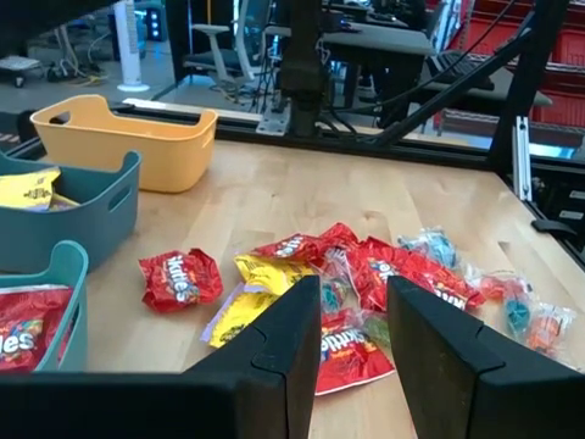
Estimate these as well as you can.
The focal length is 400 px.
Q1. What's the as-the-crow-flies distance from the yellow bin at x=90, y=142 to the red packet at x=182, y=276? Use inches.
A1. around 9.2 inches

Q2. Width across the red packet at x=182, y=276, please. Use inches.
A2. around 2.4 inches

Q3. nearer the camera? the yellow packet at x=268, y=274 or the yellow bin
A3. the yellow packet

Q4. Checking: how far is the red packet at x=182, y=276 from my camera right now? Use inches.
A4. around 13.7 inches

